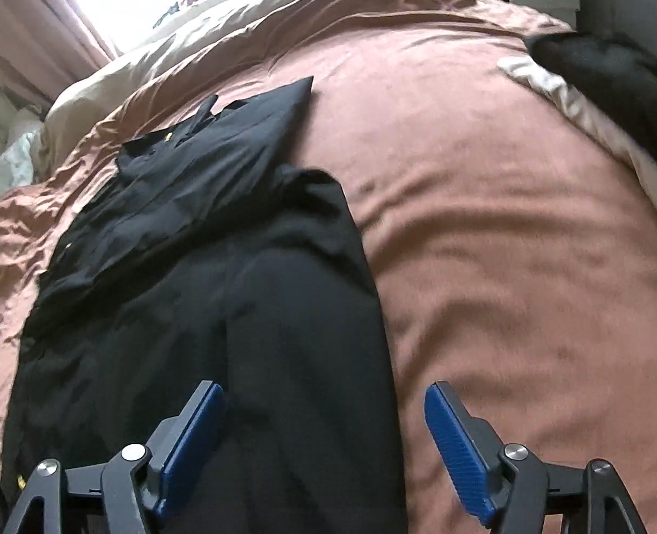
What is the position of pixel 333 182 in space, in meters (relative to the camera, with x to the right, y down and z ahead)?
(0.005, -0.073, 0.286)

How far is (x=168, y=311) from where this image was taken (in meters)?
0.268

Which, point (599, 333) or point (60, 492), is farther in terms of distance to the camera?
point (599, 333)

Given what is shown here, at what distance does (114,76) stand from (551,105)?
127.1 cm

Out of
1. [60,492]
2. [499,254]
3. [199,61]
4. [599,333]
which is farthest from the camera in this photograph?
[199,61]

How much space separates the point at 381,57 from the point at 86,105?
3.401 ft

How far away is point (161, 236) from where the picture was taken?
0.320m

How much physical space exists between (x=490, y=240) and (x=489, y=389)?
95 millimetres

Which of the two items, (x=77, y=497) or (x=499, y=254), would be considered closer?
(x=77, y=497)

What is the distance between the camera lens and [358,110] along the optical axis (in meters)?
0.381

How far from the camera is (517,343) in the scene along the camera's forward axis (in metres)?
0.163

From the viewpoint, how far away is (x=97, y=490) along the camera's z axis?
0.176 feet

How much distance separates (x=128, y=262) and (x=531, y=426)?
1.261 ft

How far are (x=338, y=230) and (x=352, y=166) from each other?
0.098 meters

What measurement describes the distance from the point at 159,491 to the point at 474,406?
155 millimetres

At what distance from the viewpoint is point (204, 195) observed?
1.053ft

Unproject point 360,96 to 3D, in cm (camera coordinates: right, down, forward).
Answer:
(4.2, -22.3, 40.1)

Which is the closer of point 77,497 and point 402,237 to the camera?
point 77,497

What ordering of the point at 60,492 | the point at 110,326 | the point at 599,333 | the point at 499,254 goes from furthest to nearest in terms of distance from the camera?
the point at 110,326, the point at 499,254, the point at 599,333, the point at 60,492

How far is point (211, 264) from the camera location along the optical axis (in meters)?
0.279

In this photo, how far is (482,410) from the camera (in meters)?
0.153

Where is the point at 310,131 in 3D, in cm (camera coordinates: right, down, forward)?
(-2.0, -16.0, 37.8)

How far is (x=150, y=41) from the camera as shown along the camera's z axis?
1.308m
